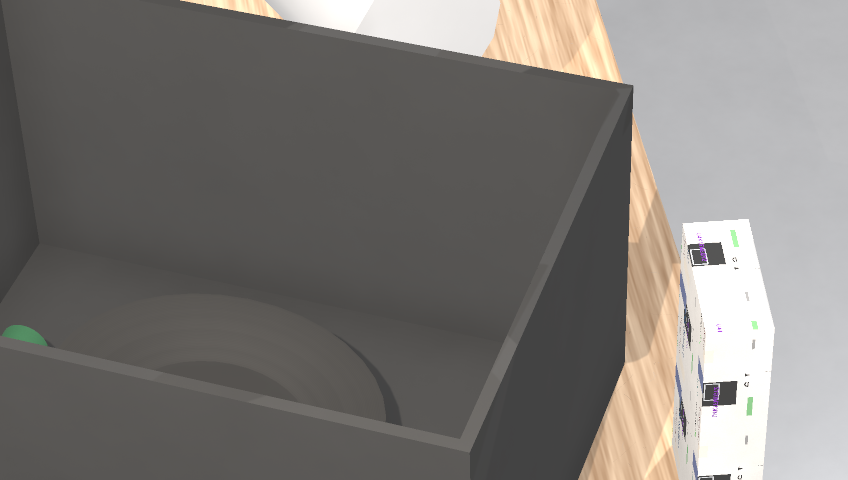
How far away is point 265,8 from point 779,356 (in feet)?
2.556

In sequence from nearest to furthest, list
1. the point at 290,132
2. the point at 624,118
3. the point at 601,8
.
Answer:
the point at 624,118, the point at 290,132, the point at 601,8

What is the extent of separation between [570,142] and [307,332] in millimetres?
212

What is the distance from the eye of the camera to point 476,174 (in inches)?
64.71

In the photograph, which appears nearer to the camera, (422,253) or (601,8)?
(422,253)

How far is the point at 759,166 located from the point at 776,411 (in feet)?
1.127

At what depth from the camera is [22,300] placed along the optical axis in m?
1.769

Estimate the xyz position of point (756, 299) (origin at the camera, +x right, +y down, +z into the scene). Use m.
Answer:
(0.179, 0.032, 1.498)

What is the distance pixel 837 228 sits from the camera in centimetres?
270.6

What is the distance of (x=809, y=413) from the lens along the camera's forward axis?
2520 millimetres

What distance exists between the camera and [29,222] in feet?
5.862

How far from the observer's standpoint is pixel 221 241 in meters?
1.752

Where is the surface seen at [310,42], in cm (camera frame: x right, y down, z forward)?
(-6.6, -11.5, 161.9)

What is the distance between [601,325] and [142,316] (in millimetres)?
281

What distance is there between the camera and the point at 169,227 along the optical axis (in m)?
1.760

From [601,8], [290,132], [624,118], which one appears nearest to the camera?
[624,118]

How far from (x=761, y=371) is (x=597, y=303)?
129mm

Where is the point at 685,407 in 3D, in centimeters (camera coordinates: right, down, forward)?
(14.9, 9.6, 158.8)

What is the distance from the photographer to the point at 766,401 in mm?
1519

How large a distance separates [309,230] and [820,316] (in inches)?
39.42

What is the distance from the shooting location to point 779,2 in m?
2.979

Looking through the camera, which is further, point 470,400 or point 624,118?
point 470,400
